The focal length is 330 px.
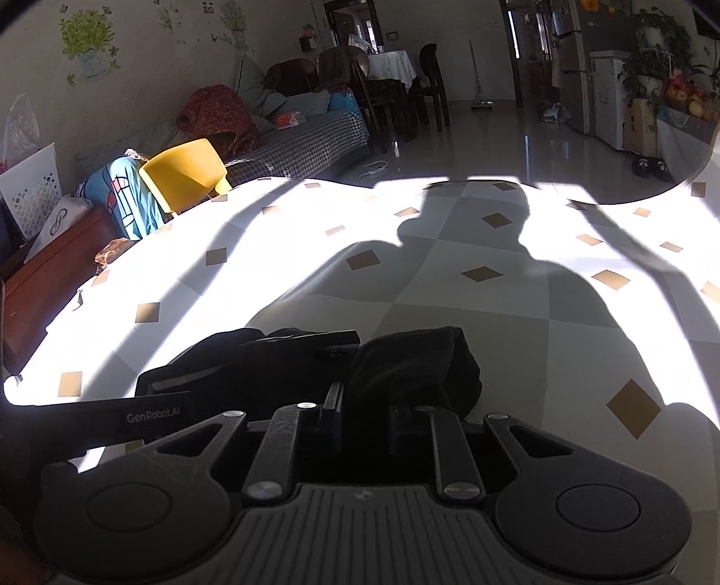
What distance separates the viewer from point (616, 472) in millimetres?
49

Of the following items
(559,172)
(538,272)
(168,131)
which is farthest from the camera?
(559,172)

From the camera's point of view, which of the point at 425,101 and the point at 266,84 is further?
the point at 425,101

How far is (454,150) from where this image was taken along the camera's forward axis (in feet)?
6.958

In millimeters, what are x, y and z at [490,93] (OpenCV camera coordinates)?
(1762, -2749, 3760)

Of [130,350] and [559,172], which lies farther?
[559,172]

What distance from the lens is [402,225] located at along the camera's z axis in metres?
0.569

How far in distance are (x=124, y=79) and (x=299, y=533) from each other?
1.864m

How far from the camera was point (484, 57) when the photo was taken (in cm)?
347.3

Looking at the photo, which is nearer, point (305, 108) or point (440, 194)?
point (440, 194)

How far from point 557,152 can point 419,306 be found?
2182 millimetres

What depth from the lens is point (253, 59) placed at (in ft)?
6.370

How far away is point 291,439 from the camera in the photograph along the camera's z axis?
74 millimetres

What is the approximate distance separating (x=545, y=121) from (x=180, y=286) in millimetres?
3588

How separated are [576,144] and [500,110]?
1958mm

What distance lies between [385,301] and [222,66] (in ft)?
7.065

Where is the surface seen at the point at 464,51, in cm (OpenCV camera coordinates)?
(137.3, -324.1, 348.5)

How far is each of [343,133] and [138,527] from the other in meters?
2.030

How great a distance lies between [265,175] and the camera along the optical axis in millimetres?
1181

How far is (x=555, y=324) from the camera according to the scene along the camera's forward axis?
29.5cm

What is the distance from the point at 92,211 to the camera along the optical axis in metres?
0.661

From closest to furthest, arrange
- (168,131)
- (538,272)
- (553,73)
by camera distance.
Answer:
(538,272), (168,131), (553,73)

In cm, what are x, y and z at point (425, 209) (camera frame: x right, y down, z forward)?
(12.2, -15.7, 61.5)
